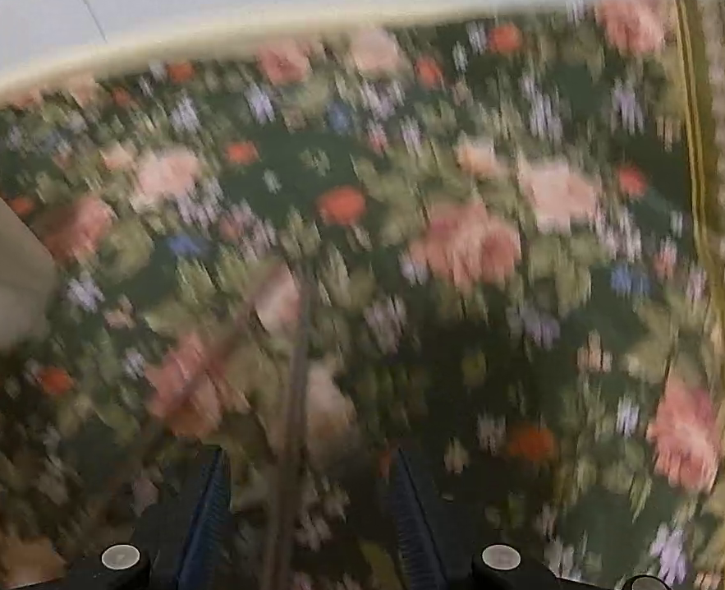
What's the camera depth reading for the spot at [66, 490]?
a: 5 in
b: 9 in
b
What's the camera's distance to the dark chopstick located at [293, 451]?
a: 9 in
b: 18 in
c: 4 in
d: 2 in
a
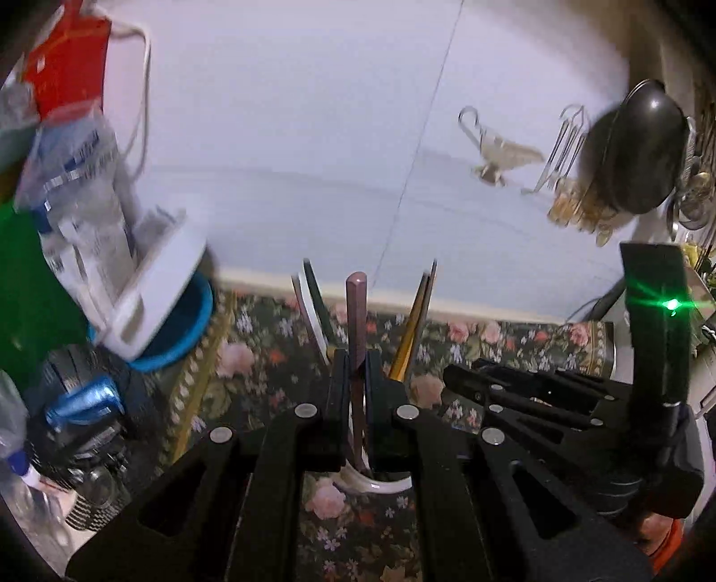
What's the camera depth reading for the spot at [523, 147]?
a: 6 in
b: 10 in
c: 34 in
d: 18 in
b
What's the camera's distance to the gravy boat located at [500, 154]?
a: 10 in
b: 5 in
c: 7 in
a
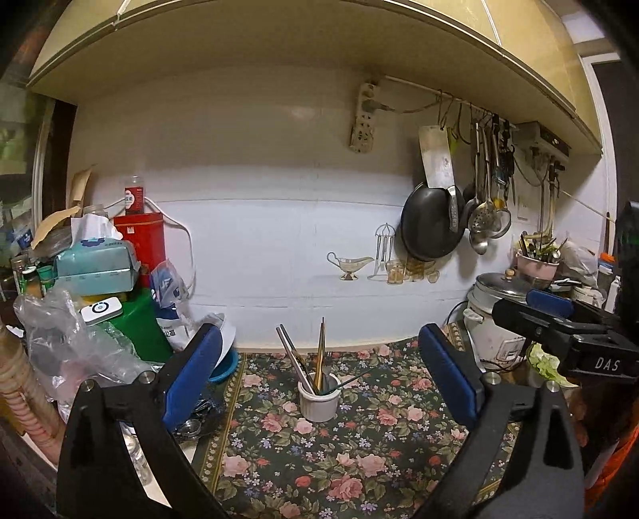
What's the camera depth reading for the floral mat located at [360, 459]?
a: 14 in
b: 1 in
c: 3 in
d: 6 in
a
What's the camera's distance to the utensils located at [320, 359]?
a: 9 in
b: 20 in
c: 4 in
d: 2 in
b
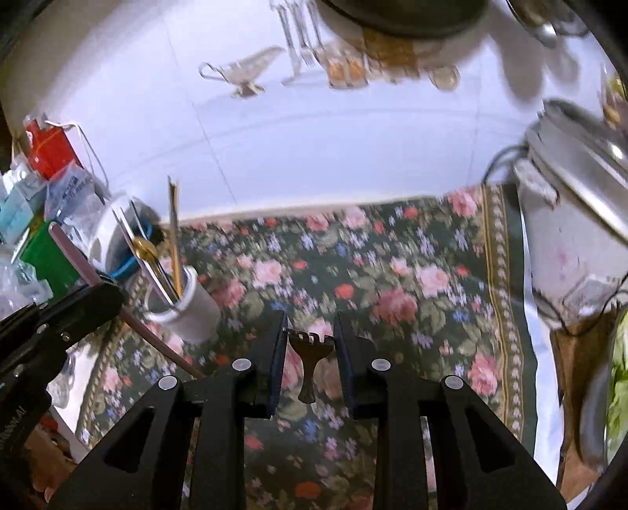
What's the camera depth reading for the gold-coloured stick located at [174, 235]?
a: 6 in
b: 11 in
b
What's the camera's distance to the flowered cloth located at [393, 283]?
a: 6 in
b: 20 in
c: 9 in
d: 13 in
d
